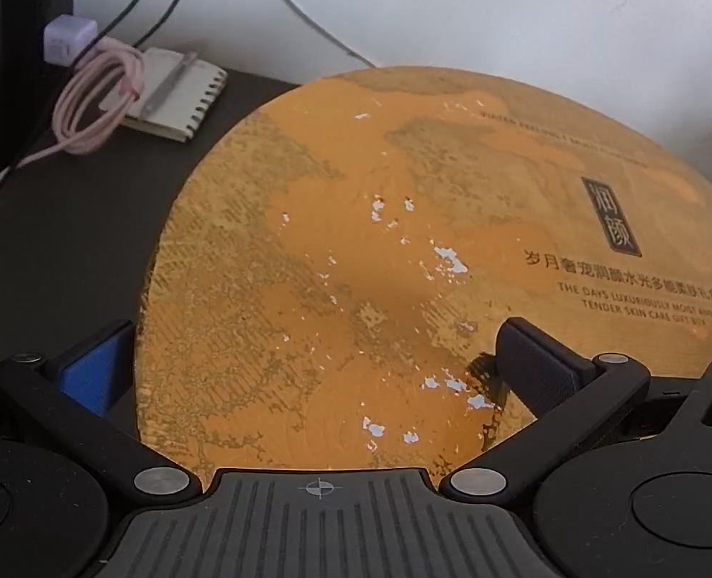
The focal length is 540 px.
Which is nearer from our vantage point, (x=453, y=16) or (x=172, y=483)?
(x=172, y=483)

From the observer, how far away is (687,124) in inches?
19.17

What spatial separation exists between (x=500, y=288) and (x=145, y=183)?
0.259 metres

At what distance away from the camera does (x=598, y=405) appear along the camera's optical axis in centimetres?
8.5

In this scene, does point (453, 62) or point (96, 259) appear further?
point (453, 62)

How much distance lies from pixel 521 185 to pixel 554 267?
4.1 cm

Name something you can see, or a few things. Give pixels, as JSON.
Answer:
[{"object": "round gold lid", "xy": [423, 254]}]

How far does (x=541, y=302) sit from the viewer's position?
17.3cm

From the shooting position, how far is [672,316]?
191mm

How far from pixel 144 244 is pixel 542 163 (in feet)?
0.748

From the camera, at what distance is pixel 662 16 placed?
399mm

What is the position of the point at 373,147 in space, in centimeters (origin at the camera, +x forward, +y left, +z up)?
(18.9, -0.7, 5.1)

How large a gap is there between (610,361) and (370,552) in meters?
0.069

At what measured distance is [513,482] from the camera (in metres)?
0.067

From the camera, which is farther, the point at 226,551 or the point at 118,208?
the point at 118,208

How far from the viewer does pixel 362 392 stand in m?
0.132

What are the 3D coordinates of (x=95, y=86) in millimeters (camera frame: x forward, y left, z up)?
(345, 194, 145)

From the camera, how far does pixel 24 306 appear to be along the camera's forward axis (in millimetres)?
253
